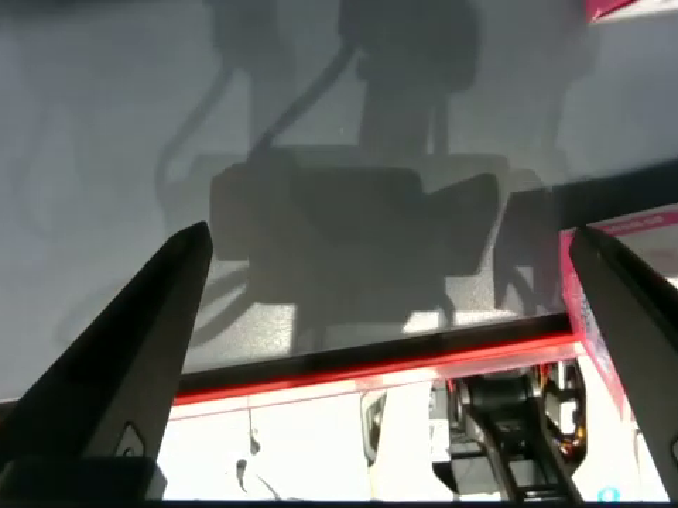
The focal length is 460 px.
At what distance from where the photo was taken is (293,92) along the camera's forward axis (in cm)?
15.8

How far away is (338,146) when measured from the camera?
0.16 m

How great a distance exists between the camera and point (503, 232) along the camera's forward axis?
0.16 meters

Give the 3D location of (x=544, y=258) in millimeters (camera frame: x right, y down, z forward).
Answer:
(73, 2, 163)

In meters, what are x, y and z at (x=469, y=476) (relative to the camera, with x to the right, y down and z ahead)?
(0.290, 0.495, 1.011)

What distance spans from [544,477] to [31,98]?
2.988 ft

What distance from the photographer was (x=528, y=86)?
15.5 centimetres

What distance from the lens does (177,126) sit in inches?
6.33

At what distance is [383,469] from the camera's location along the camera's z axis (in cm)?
93.1

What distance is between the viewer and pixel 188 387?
0.17 metres

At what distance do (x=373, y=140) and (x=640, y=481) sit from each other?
109.0 cm

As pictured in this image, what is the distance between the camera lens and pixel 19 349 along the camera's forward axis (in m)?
0.17

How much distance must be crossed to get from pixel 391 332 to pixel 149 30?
13.2cm

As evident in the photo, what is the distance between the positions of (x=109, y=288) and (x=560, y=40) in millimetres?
177

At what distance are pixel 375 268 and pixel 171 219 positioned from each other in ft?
0.24

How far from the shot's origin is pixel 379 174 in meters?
0.16

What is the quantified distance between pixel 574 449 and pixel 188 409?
3.227 feet

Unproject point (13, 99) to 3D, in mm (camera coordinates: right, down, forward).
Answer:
(-109, -52, 162)
